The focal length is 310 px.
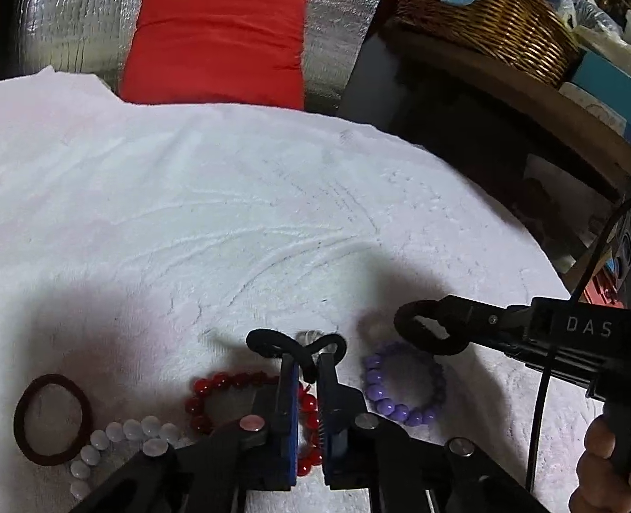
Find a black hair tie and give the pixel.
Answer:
(264, 340)

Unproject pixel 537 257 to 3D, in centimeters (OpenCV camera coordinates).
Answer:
(35.6, -0.7, 40.1)

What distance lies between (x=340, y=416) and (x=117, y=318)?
130 mm

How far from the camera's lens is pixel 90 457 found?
0.086 meters

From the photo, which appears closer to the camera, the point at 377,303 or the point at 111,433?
the point at 111,433

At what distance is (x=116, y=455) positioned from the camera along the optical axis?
0.093 meters

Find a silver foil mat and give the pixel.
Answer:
(76, 14)

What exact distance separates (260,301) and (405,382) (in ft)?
0.322

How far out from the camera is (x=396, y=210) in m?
0.316

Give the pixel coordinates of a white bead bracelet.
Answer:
[117, 435]

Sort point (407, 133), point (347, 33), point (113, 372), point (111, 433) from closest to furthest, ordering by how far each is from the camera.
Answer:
1. point (111, 433)
2. point (113, 372)
3. point (347, 33)
4. point (407, 133)

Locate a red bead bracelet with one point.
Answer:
[201, 400]

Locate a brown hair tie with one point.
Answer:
(51, 420)

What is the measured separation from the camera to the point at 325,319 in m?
0.181

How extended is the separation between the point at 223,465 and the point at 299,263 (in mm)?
158

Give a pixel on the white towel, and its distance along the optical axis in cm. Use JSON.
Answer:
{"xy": [151, 215], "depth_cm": 20.5}

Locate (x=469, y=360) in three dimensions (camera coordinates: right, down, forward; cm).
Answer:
(11.4, 7.3, 19.7)

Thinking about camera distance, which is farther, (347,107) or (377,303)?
(347,107)

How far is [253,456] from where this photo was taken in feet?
0.219

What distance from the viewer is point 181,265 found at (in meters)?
0.179

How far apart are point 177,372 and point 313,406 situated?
0.225ft

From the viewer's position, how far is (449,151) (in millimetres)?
870

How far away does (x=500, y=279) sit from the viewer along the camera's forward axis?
298 mm
